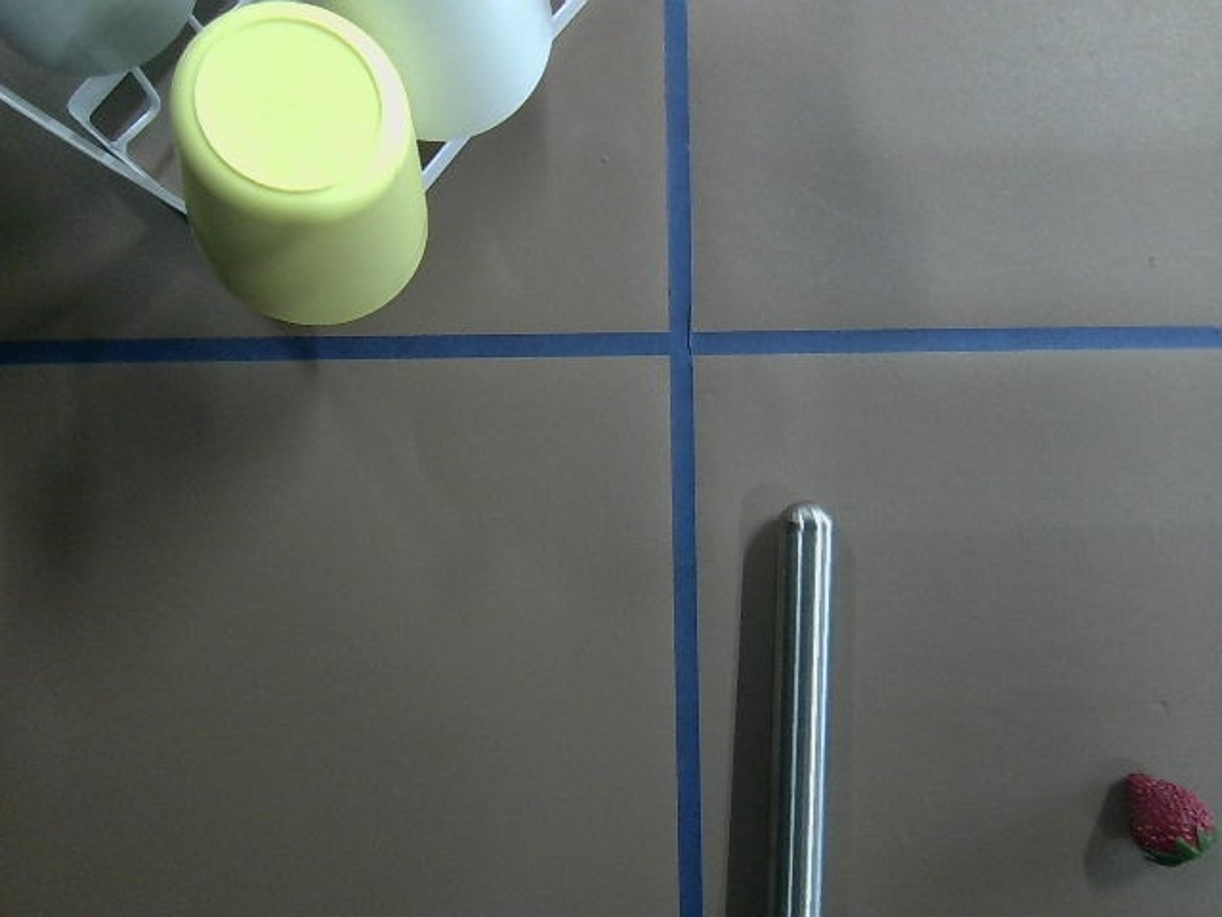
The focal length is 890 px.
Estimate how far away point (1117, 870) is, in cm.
37.9
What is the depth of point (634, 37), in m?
0.375
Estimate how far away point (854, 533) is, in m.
0.376
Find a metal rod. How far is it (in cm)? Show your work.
Pixel: (804, 564)
Endpoints: (776, 710), (825, 711)
Size in pixels = sqrt((825 - 776)^2 + (711 - 710)^2) = 49 px
True size: about 2.0 cm
Depth = focal length * true size / size in pixels = 890 * 2.0 / 49 = 36.3 cm
